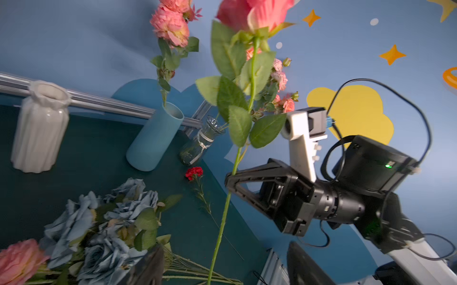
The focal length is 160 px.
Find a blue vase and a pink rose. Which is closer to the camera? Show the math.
Blue vase: pixel (146, 149), depth ≈ 46.5 cm
Pink rose: pixel (169, 23), depth ≈ 30.5 cm
Compare the depths: 30.5 < 46.5
Answer: pink rose
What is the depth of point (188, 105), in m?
0.771
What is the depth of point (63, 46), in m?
0.365
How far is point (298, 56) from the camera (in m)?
0.611
